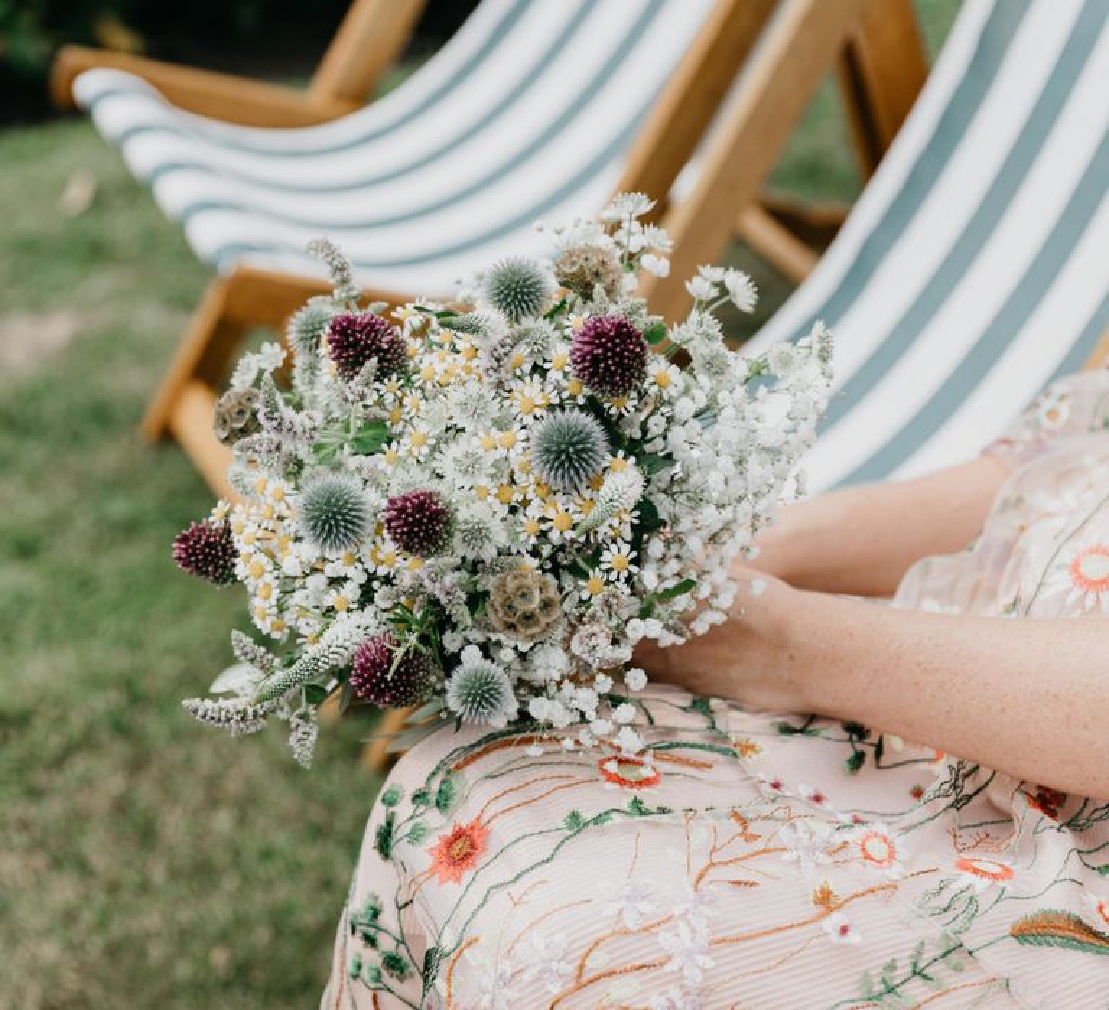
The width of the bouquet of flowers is 31.0 cm.
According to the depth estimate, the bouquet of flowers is 78.7 cm from the camera.
